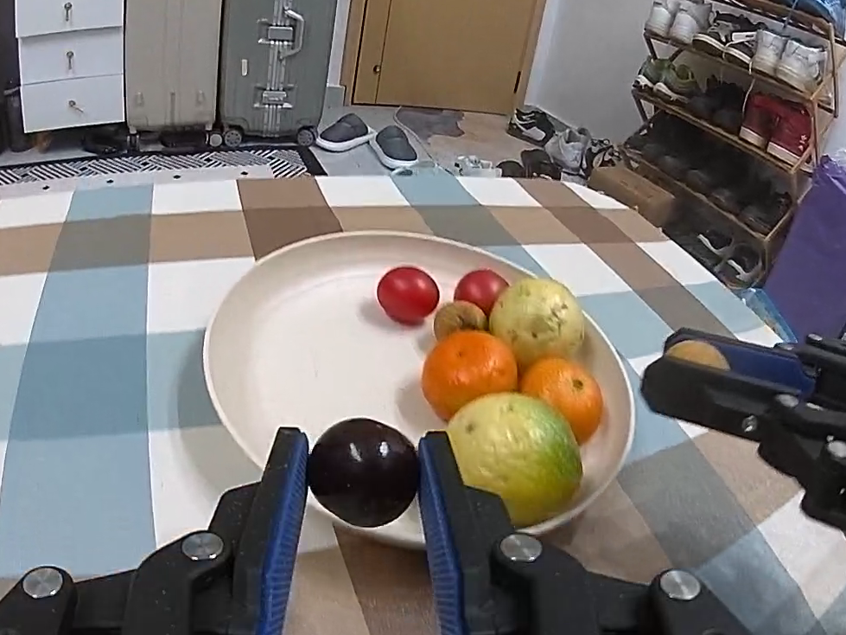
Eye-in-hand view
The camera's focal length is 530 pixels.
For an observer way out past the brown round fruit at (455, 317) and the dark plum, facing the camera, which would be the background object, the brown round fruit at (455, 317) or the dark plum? the dark plum
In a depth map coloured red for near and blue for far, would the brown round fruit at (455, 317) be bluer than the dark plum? yes
